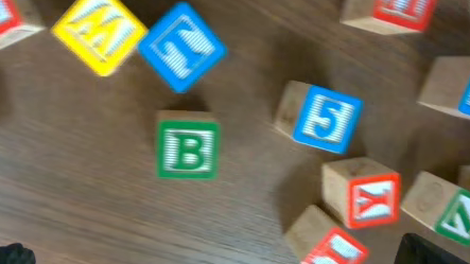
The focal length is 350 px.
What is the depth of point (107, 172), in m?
0.20
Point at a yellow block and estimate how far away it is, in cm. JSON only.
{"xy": [99, 28], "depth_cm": 15.4}
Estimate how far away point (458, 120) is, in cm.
21.9
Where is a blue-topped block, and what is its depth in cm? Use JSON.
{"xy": [184, 49], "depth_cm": 16.0}
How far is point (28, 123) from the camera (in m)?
0.19
